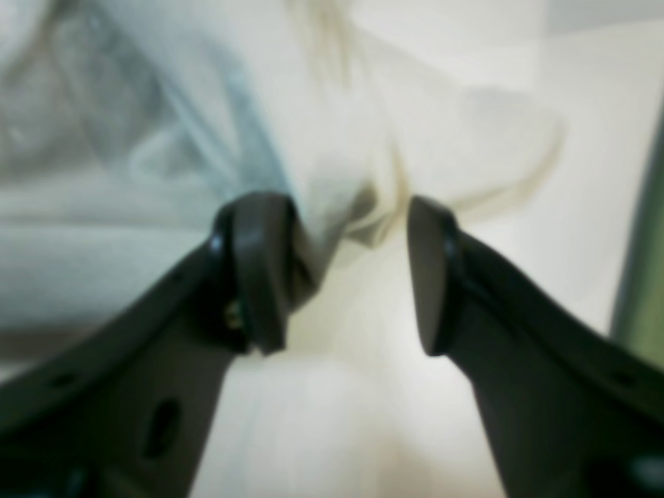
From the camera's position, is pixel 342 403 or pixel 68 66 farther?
pixel 342 403

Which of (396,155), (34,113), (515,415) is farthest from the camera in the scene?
(396,155)

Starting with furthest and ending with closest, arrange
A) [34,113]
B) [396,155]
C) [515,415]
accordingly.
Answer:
1. [396,155]
2. [34,113]
3. [515,415]

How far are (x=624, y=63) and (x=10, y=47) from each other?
310 mm

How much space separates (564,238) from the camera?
0.223 meters

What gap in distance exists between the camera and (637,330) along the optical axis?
0.231 meters

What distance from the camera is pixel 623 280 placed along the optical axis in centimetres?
23.4

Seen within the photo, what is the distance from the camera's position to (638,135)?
22.9cm

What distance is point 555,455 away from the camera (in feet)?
0.197

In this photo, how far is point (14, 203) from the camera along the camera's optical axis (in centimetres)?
14.4

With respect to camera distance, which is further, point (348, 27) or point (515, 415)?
point (348, 27)

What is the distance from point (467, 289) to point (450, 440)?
176mm

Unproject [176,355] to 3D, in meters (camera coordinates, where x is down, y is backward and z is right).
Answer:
(0.020, -0.074, -0.030)

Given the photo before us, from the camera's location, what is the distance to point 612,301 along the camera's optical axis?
0.235 m

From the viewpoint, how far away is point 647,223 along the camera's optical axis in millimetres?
231

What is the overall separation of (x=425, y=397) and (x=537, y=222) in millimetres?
121

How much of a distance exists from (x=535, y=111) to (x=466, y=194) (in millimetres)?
66

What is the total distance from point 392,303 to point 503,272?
12.6cm

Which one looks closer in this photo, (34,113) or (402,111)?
(34,113)

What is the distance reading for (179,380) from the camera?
0.250 ft

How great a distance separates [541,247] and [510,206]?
3.3 cm

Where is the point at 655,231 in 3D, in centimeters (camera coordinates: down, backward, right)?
(-1.1, -22.8, 20.4)

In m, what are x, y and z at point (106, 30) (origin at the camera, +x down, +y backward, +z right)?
(-0.081, -0.144, -0.083)
